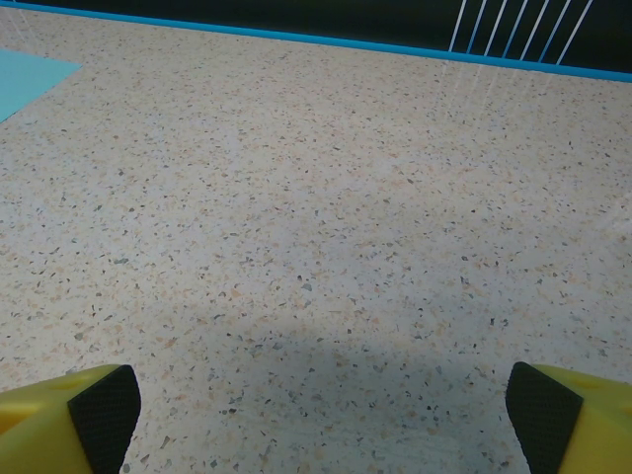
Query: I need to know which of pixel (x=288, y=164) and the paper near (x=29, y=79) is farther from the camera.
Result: The paper near (x=29, y=79)
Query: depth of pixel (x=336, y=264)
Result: Approx. 8.3 inches
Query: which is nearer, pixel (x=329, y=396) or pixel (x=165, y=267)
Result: Pixel (x=329, y=396)
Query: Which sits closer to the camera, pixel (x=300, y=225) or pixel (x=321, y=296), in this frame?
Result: Pixel (x=321, y=296)
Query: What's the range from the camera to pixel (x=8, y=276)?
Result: Approx. 7.8 inches
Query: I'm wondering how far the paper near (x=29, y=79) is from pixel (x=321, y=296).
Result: Approx. 12.5 inches
